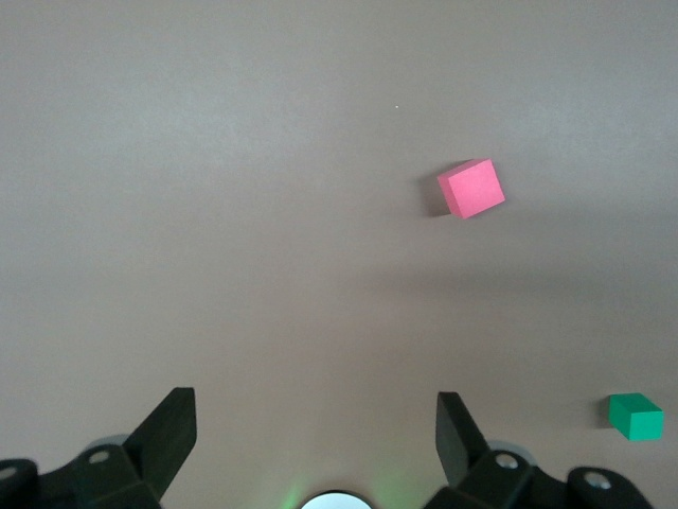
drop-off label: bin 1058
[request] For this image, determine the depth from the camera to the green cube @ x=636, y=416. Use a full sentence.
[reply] The z-distance from the camera to the green cube @ x=636, y=416 is 629 mm.
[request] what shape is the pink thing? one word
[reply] Cube
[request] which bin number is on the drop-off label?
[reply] The drop-off label says bin 1058.
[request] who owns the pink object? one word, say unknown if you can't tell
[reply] Unknown
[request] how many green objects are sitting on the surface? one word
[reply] One
